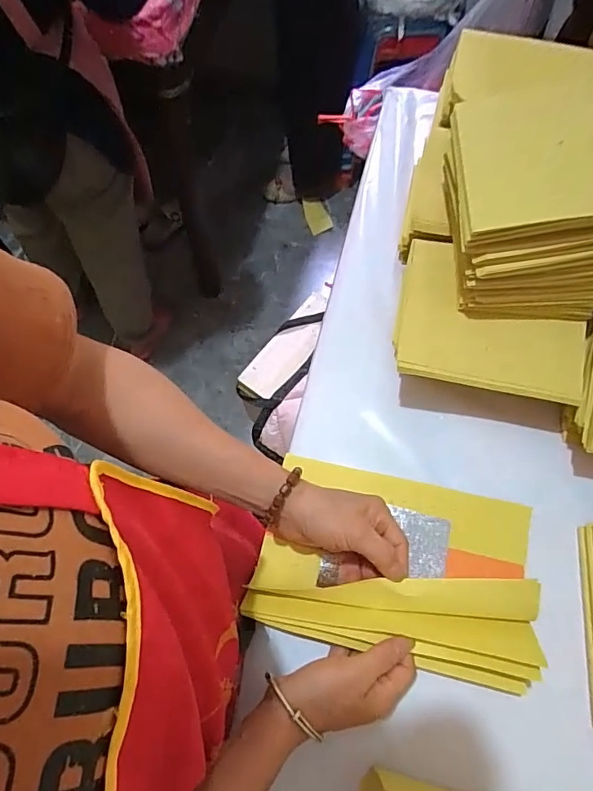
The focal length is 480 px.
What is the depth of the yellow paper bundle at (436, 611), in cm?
40.2
